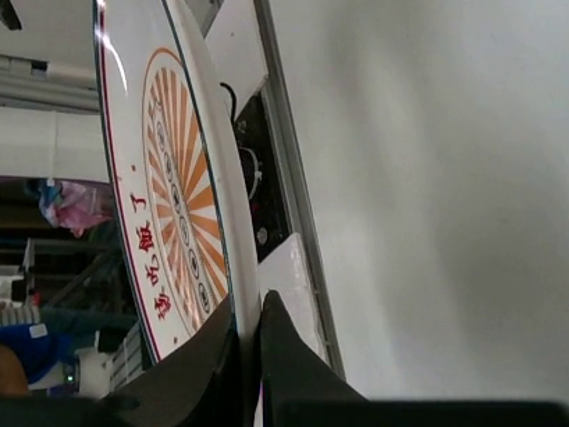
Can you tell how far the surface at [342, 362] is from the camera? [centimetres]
I'd estimate 48.8 cm.
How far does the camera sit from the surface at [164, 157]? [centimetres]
Somewhere near 20.8 cm.
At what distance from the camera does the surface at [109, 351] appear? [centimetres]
About 114.4 cm from the camera.
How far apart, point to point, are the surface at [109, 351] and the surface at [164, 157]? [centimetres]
It comes to 104.0 cm.
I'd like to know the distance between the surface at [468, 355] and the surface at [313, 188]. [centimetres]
I get 24.5 cm.
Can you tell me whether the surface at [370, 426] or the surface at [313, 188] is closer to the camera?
The surface at [370, 426] sits closer.
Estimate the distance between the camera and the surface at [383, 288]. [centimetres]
Roughly 44.7 cm from the viewpoint.
